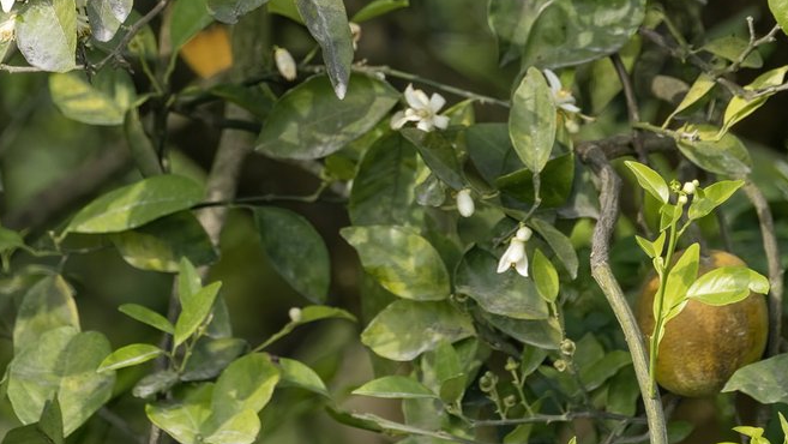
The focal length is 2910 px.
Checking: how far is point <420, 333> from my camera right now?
1.65 meters
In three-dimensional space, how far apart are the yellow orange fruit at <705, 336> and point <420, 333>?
0.16 meters
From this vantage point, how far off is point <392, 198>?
1.69 meters
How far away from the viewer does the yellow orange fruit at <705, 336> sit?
1.61 meters
